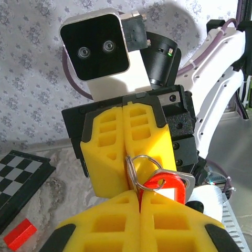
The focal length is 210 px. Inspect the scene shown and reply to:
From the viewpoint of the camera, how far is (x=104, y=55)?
146mm

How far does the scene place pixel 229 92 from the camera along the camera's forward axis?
41.3 centimetres

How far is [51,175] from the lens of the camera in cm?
64.6

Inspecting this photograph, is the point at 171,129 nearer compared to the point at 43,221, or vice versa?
the point at 171,129

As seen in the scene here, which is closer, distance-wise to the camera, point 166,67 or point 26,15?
point 166,67

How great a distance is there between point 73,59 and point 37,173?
548 mm

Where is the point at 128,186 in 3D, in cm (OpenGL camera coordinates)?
(0.1, -2.8, -9.5)

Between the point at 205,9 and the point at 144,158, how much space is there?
60.1cm

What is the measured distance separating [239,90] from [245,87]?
21 mm

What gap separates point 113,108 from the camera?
142 millimetres

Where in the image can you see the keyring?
(142, 167)

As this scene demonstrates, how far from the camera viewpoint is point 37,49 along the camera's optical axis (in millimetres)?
618

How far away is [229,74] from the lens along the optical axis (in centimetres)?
39.9

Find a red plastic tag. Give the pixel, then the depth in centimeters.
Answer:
[168, 181], 9.9 centimeters

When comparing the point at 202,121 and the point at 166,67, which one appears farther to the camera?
the point at 202,121

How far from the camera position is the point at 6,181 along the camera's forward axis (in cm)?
60.8

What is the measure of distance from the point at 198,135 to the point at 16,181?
1.694ft

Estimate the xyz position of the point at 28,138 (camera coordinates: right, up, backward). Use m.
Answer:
(-0.380, -0.049, -0.827)

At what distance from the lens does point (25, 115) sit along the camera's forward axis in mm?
760
